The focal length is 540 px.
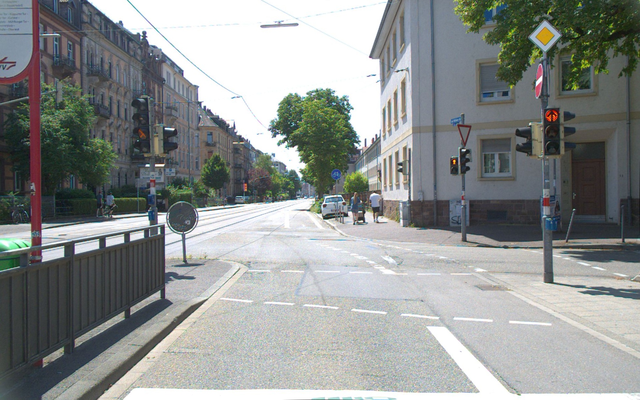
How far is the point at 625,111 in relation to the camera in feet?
65.9

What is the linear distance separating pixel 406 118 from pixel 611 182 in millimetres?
8802

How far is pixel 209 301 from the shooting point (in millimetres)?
7845

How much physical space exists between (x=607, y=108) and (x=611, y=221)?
4.11m

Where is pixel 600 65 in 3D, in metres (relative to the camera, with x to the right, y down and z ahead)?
(8.83, -4.01, 17.27)

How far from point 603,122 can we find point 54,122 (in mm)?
31903

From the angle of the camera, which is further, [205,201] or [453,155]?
[205,201]

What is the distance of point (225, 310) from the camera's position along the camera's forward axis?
23.5ft

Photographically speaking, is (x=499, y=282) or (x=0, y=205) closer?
(x=499, y=282)

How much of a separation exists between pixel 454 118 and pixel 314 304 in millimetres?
12723

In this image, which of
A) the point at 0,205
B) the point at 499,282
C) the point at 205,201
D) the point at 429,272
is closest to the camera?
the point at 499,282

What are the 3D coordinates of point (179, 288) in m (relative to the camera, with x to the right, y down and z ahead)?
(-2.35, 1.42, 8.70)

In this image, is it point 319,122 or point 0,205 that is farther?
point 319,122

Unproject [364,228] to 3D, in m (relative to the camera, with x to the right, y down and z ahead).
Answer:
(1.83, 1.38, 24.85)

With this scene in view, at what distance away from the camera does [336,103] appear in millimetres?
62812

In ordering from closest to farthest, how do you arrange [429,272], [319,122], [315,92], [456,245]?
[429,272], [456,245], [319,122], [315,92]

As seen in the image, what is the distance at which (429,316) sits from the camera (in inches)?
280

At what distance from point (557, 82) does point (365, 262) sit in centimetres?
1323

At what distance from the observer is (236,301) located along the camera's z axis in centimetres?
789

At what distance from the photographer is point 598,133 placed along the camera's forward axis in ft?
68.0

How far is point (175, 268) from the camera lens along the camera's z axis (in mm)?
10937

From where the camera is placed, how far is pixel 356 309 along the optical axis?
295 inches

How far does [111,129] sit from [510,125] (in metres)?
46.3
